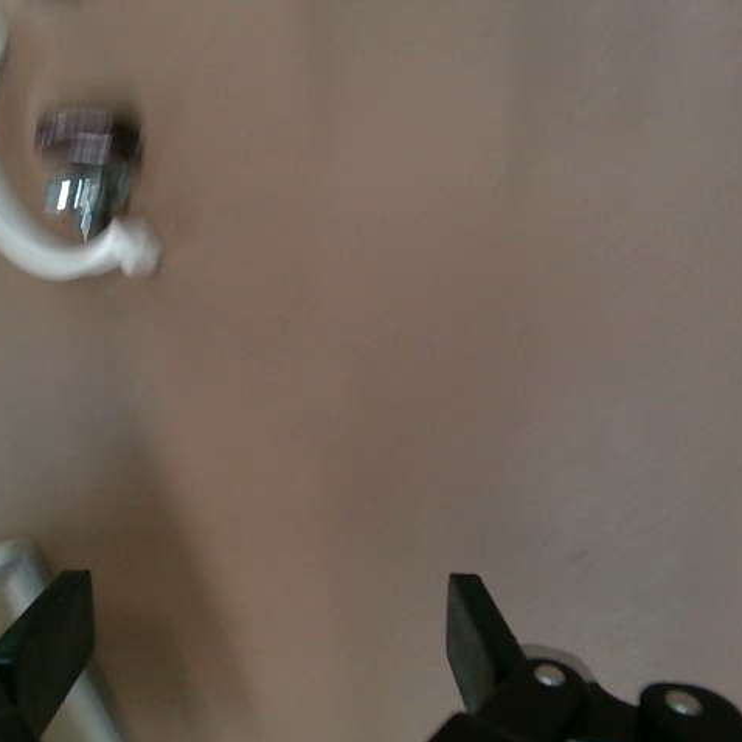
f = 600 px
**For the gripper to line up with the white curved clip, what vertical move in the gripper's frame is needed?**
12.5 centimetres up

